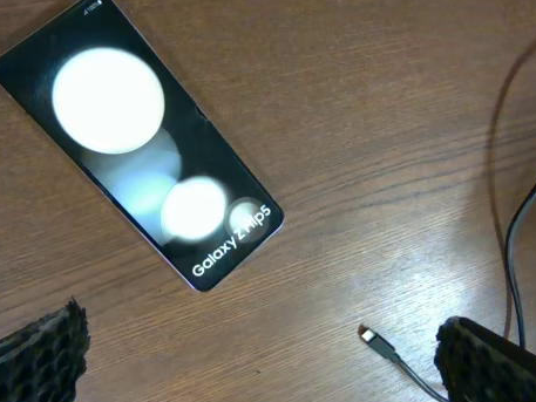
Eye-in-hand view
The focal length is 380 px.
Check whether the end effector's approach axis comes within 2in of the phone seen at (x=86, y=76). Return a boolean.
False
Depth estimate for the phone seen at (x=86, y=76), please.
Approximately 8.0in.
